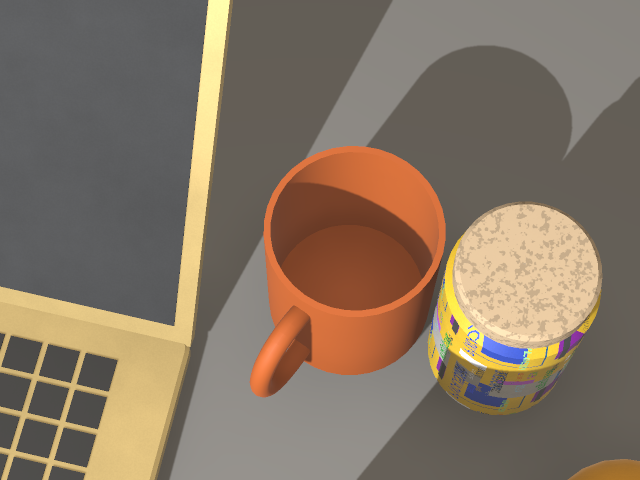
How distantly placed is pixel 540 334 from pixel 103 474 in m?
0.227

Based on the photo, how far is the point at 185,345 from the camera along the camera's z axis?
2.489 ft

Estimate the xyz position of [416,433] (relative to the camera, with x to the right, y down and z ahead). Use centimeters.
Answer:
(4.7, 9.5, 75.9)

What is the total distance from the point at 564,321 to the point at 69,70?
24.0 cm

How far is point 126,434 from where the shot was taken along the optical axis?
0.743m

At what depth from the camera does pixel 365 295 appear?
2.555 feet

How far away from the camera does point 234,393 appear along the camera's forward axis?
0.765m

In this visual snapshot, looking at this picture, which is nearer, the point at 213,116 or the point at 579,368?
the point at 213,116

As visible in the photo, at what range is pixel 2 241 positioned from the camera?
743mm

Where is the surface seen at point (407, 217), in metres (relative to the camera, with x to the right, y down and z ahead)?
(0.042, -0.011, 0.748)

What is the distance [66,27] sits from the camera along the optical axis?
66.9cm

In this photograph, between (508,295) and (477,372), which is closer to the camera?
(508,295)

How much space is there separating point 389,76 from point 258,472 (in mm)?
222

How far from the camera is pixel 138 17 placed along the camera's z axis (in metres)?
0.659

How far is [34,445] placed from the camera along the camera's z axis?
0.740m

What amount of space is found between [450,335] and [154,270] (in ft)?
0.481
